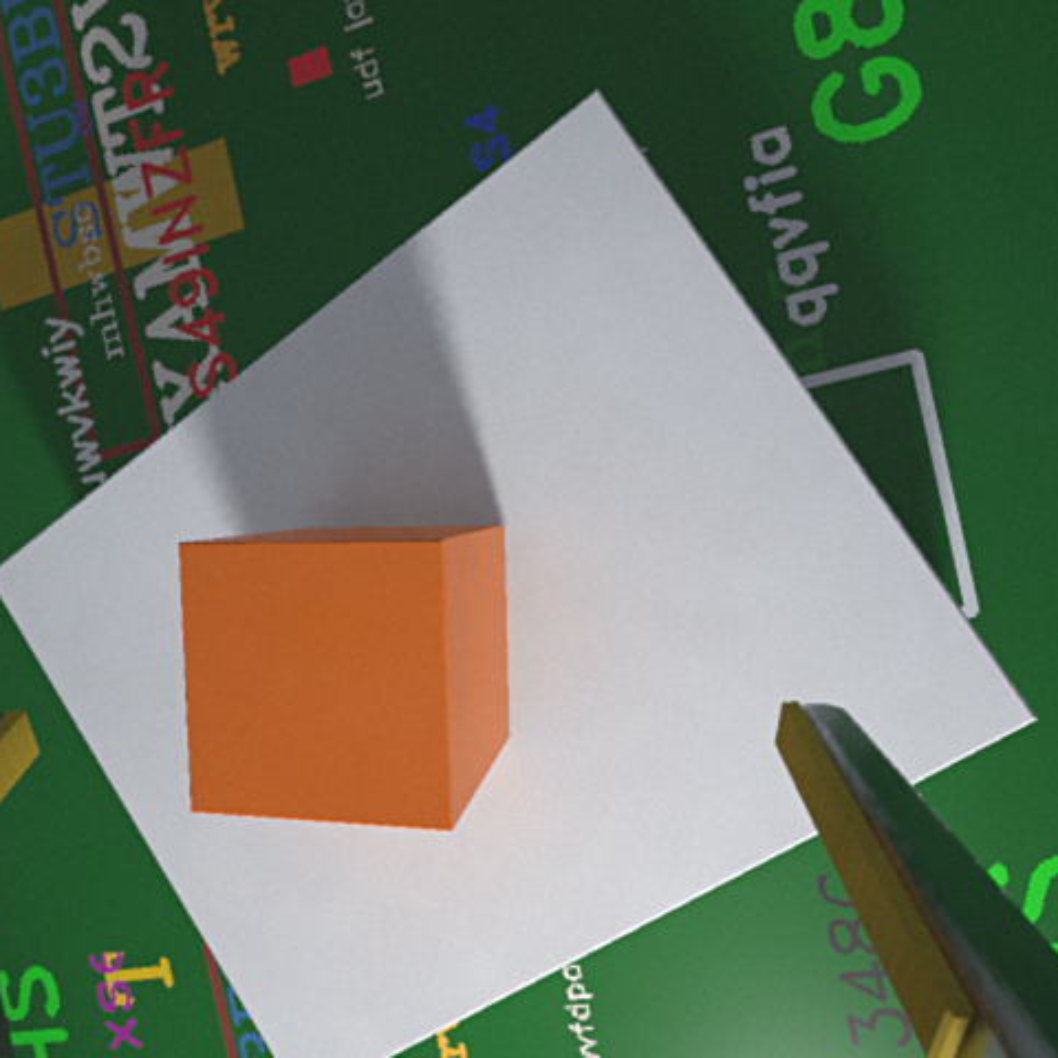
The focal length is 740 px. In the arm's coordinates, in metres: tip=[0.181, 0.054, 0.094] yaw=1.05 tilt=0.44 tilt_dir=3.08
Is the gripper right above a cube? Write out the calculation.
Cube: at (344, 673)
Where the gripper would land: (515, 624)
Offset right in the image ≈ -0.020 m
Offset up in the image ≈ 0.000 m
Image right, in the arm's axes = (cos(yaw), sin(yaw)) = (cos(1.05), sin(1.05)) = (0.498, 0.867)
Image up, in the arm's axes = (-sin(yaw), cos(yaw)) = (-0.867, 0.498)
Move = offset right * image right + offset up * image up = -0.020 * (0.498, 0.867) + 0.000 * (-0.867, 0.498) = (-0.010, -0.017) m
New position = tip + move = (0.181, 0.054) + (-0.010, -0.017) = (0.171, 0.037) m
Length of the move = sqrt((-0.010)^2 + (-0.017)^2) = 0.01972 m
Lined up (within 0.02 m)? 0.01972 < 0.02, so yes
